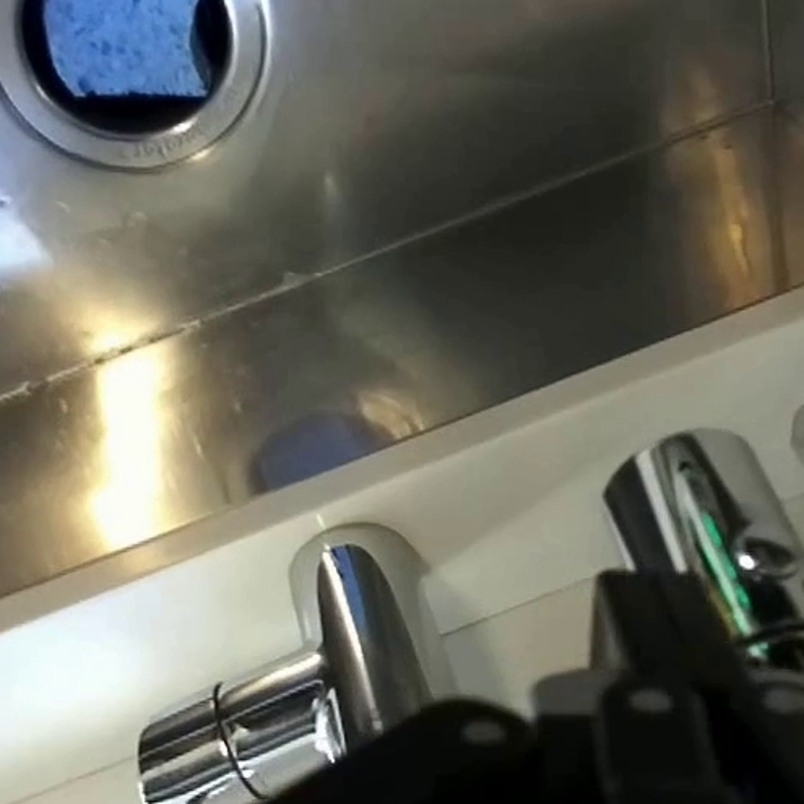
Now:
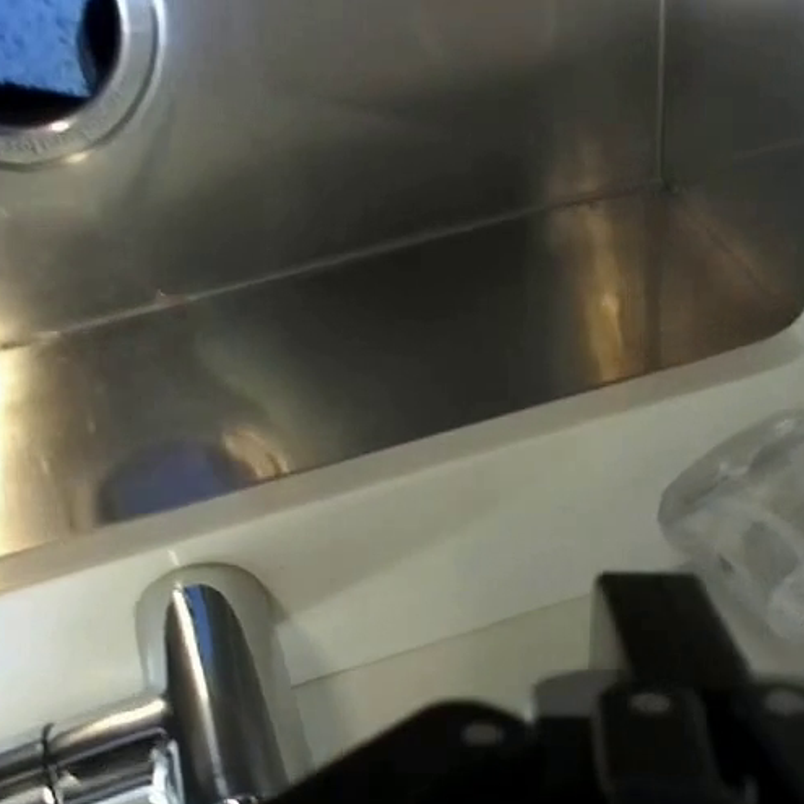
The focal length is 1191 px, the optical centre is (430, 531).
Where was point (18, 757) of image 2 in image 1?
[193, 715]
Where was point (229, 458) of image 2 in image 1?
[366, 423]
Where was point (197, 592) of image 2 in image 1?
[344, 551]
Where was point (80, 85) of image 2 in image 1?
[197, 86]
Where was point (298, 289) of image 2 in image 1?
[419, 256]
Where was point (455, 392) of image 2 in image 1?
[579, 339]
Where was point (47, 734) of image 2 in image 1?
[218, 693]
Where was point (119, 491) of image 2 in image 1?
[267, 463]
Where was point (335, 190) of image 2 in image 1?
[445, 155]
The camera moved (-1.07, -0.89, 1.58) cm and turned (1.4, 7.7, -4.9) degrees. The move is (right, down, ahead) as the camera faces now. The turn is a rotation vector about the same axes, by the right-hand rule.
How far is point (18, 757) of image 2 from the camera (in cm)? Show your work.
In image 1: (193, 715)
Lens distortion: small
With the camera's turn undone = (193, 715) rotated by (-1.4, -7.7, 4.9) degrees = (3, 724)
Disparity in y = 724 − 757 = -33 px
Pixels from centre = 724 − 531 = 193 px
Depth = (focal length × move down − pixels from centre × move ahead) / disparity = (1191 × (-0.89) − 193 × 1.58) / (-33) = (-1059.99 − 304.94) / (-33) = -1364.93 / (-33) = 41.4 cm
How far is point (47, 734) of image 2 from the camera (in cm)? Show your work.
In image 1: (218, 693)
Lens distortion: small
With the camera's turn undone = (218, 693) rotated by (-1.4, -7.7, 4.9) degrees = (32, 702)
Disparity in y = 702 − 734 = -32 px
Pixels from centre = 702 − 531 = 171 px
Depth = (focal length × move down − pixels from centre × move ahead) / disparity = (1191 × (-0.89) − 171 × 1.58) / (-32) = (-1059.99 − 270.18) / (-32) = -1330.17 / (-32) = 41.6 cm
